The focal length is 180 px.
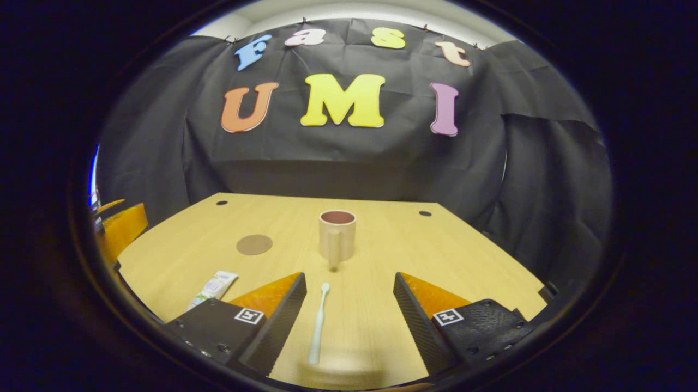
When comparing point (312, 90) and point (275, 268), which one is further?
point (312, 90)

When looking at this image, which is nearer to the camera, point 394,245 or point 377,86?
point 394,245

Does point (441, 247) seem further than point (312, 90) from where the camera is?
No

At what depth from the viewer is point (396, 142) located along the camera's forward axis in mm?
686

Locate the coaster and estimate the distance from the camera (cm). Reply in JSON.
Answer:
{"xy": [253, 244], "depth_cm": 36.3}

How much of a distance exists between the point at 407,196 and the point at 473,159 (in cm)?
39.8

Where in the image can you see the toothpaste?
(213, 288)

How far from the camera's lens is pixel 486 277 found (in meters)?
0.260

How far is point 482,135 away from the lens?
0.623 m

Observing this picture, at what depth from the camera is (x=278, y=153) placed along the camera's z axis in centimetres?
70.1

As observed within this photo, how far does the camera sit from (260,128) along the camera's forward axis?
0.670m

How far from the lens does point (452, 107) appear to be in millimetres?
601

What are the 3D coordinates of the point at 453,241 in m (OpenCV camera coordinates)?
(0.290, 0.130, 0.422)

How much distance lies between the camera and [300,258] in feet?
1.118

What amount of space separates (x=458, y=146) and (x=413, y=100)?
315 mm

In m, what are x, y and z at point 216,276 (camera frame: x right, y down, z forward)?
(-0.241, 0.154, 0.215)

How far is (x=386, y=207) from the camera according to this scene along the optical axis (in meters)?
0.675

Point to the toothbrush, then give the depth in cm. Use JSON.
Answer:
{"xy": [318, 323], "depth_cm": 18.3}

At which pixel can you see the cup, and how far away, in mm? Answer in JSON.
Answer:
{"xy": [337, 234], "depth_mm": 294}

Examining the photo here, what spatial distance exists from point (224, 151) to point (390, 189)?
84.2 centimetres

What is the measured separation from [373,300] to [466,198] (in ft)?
2.472
